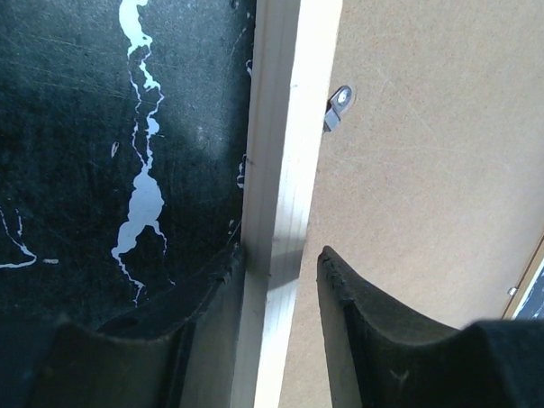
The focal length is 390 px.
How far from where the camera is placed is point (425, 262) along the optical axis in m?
0.229

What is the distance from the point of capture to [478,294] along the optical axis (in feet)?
1.041

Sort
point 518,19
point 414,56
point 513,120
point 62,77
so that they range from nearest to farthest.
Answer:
point 62,77
point 414,56
point 518,19
point 513,120

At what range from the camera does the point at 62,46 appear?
0.293 ft

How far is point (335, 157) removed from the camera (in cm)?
14.3

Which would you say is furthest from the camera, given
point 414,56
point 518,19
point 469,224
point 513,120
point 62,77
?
point 469,224

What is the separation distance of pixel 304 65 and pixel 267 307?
0.088 metres

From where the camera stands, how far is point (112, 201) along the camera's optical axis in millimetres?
113

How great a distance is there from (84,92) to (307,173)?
66 mm

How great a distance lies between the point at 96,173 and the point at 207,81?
40 millimetres

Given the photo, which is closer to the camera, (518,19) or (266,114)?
(266,114)

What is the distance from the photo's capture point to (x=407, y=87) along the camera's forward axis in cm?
14.7

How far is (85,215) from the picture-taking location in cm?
11.0

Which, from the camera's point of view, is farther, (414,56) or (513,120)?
(513,120)

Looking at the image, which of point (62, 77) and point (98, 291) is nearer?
point (62, 77)

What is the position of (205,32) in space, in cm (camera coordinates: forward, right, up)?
(10.5, -1.8, 4.6)

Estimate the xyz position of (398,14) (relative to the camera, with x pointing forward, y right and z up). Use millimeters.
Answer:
(127, 42, 63)

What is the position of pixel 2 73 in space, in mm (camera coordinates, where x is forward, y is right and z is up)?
(85, -58, 28)

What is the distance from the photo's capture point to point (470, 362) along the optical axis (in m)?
0.034

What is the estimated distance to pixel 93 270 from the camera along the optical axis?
0.120 m

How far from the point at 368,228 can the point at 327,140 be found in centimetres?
5.8

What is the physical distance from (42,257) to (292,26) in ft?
0.302

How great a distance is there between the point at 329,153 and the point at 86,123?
79 mm
